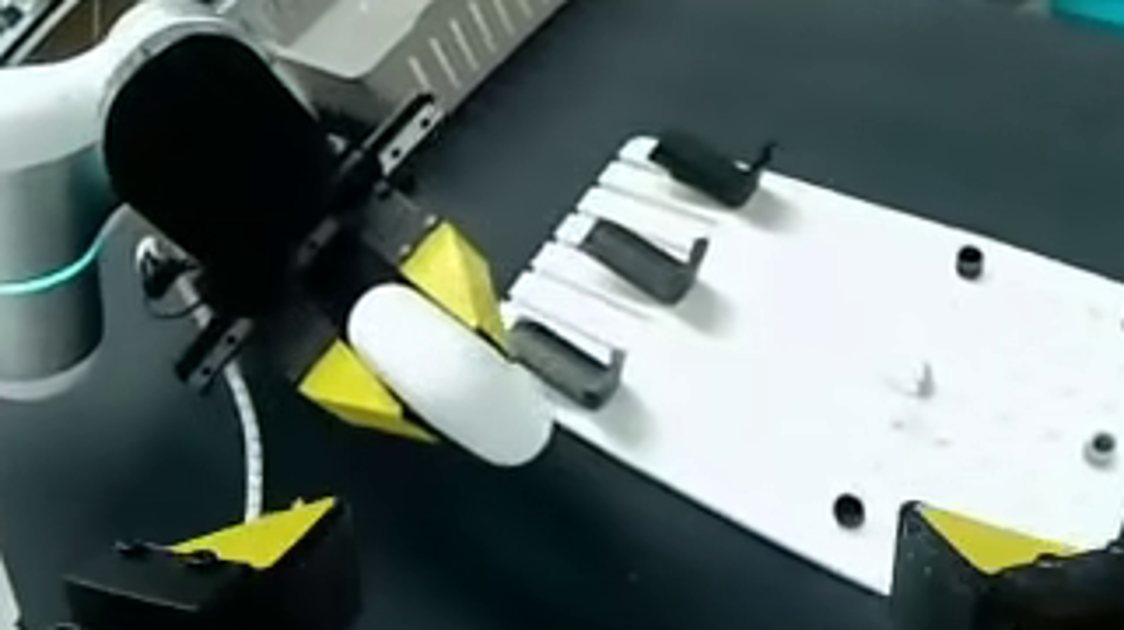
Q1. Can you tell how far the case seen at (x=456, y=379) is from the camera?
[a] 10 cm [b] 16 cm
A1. [b]

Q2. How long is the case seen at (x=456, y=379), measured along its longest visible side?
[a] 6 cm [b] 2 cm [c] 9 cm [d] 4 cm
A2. [a]

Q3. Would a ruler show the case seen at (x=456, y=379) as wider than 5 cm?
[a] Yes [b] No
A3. [b]

